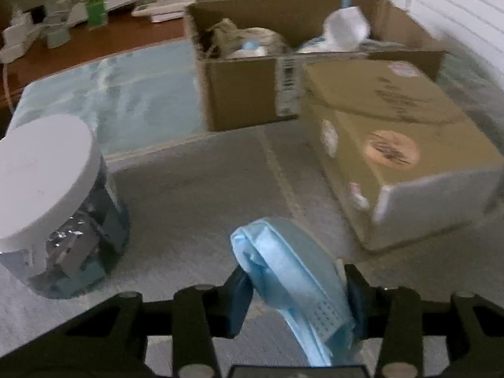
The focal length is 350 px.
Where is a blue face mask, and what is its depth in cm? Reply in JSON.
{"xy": [292, 272], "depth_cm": 11.9}
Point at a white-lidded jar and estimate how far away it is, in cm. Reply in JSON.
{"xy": [42, 205], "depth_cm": 13.5}
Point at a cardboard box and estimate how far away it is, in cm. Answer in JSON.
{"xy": [408, 165], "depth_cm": 17.5}
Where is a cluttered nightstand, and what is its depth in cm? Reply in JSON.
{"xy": [125, 34], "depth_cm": 56.1}
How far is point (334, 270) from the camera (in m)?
0.125
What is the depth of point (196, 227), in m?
0.216
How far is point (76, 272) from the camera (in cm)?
16.9
